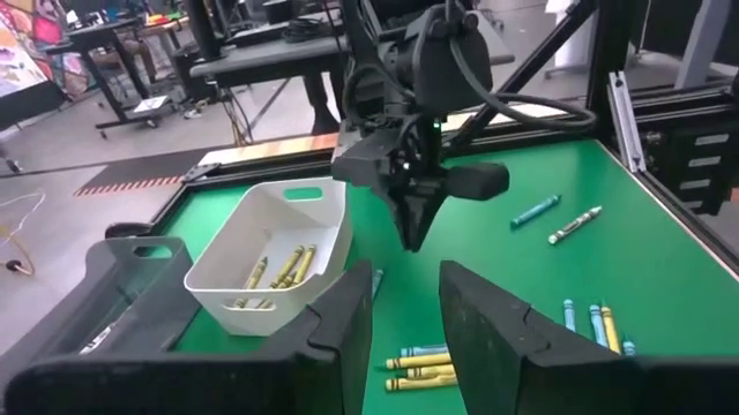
- gripper proximity winner the blue-green crayon at (552, 201) vs the yellow crayon at (432, 359): the yellow crayon
- jaw tips to the white bin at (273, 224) forward along the tool axis: 391 mm
- the white bin horizontal offset from tool tip: left: 152 mm
